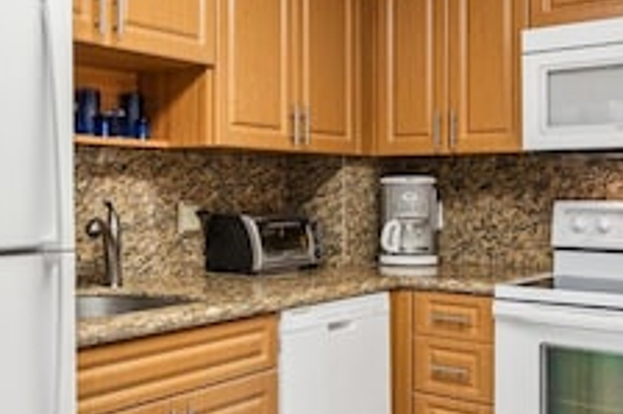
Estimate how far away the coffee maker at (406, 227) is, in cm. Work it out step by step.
Endpoints: (409, 174), (409, 267)
Real span ≈ 34.9 cm
Span in the image = 267 - 174 = 93 px
Focal length ≈ 860 px
Depth = focal length · real span / span in the image = 860 · 34.9 / 93 = 322.7 cm
